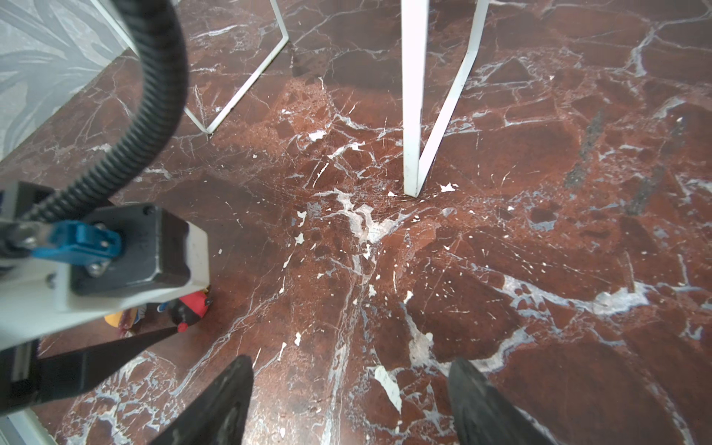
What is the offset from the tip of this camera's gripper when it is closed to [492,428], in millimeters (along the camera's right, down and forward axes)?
(39, 0, -29)

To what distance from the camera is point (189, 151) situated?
1.086 ft

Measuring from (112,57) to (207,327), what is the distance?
0.692 m

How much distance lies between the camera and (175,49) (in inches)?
2.22

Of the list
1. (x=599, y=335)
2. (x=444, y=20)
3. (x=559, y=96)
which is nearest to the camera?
(x=599, y=335)

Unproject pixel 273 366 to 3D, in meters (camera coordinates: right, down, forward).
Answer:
(-0.056, 0.102, 0.192)

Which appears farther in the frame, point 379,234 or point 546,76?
point 546,76

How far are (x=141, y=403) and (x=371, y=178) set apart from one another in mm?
264

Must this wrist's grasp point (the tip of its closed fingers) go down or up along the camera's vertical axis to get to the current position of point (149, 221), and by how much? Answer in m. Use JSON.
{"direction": "up", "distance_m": 0.052}

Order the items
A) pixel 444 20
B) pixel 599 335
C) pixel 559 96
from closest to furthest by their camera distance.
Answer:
1. pixel 599 335
2. pixel 559 96
3. pixel 444 20

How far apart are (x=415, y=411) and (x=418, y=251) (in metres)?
0.104

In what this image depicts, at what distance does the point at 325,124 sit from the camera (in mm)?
300

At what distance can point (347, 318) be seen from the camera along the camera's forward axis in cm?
19.6

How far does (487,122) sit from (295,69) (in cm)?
26.8

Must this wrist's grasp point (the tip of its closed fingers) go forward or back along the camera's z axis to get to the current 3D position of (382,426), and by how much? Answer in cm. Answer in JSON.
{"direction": "forward", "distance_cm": 6.8}

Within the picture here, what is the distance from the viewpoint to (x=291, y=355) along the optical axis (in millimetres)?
193

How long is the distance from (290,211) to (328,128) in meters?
0.108

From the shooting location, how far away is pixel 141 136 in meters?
0.072

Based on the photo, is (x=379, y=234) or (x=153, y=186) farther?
(x=153, y=186)

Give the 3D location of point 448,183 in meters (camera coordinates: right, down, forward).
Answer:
(0.093, -0.035, 0.230)

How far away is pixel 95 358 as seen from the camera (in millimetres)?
137

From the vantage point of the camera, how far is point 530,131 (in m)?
0.236

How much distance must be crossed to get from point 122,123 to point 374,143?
413mm

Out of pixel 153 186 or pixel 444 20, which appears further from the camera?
pixel 444 20

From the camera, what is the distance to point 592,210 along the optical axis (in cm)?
19.4

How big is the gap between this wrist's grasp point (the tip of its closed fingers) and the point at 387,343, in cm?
9.8

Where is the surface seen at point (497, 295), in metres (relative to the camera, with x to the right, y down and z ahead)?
(0.109, 0.049, 0.181)
